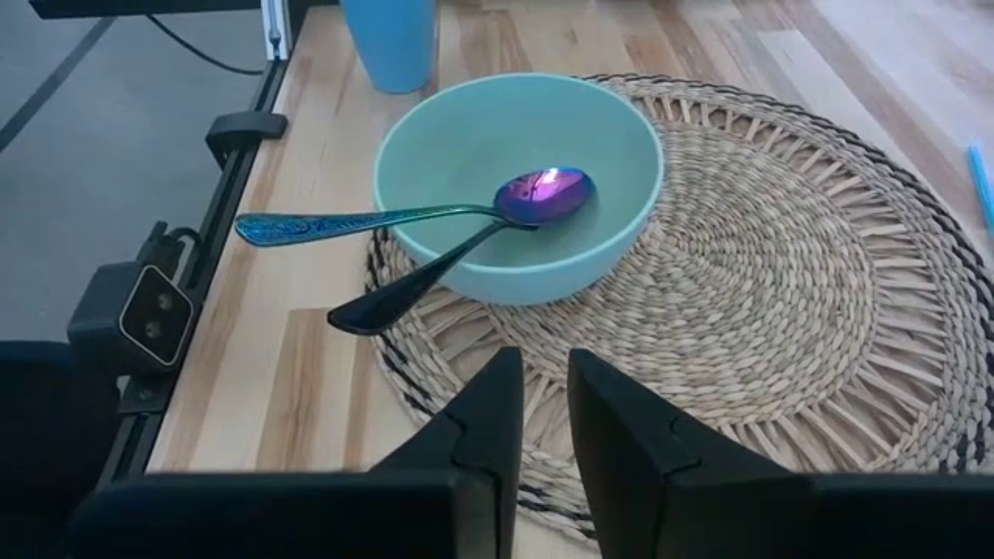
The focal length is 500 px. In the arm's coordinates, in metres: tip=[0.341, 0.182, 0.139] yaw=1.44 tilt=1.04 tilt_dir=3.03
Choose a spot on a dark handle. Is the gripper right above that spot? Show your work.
Dark handle: pixel (390, 300)
Spot straight below the gripper: (538, 531)
Gap right in the image ≈ -0.051 m
Gap up in the image ≈ 0.052 m
Image right, in the arm's axes = (cos(yaw), sin(yaw)) = (cos(1.44), sin(1.44)) = (0.130, 0.991)
Image up, in the arm's axes = (-sin(yaw), cos(yaw)) = (-0.991, 0.130)
Move = gap right × image right + gap up × image up = -0.051 × (0.130, 0.991) + 0.052 × (-0.991, 0.130) = (-0.058, -0.044) m
New position = tip + move = (0.341, 0.182) + (-0.058, -0.044) = (0.283, 0.138) m
Length of the move = √((-0.058)² + (-0.044)²) = 0.073 m
Lined up (within 0.02 m)? 0.073 ≥ 0.02, so no
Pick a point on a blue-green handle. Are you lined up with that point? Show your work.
Blue-green handle: pixel (312, 225)
Spot straight below the gripper: (538, 531)
Gap right in the image ≈ -0.091 m
Gap up in the image ≈ 0.097 m
Image right, in the arm's axes = (cos(yaw), sin(yaw)) = (cos(1.44), sin(1.44)) = (0.130, 0.991)
Image up, in the arm's axes = (-sin(yaw), cos(yaw)) = (-0.991, 0.130)
Move = gap right × image right + gap up × image up = -0.091 × (0.130, 0.991) + 0.097 × (-0.991, 0.130) = (-0.108, -0.078) m
New position = tip + move = (0.341, 0.182) + (-0.108, -0.078) = (0.233, 0.104) m
Length of the move = √((-0.108)² + (-0.078)²) = 0.133 m
Lined up (within 0.02 m)? 0.133 ≥ 0.02, so no
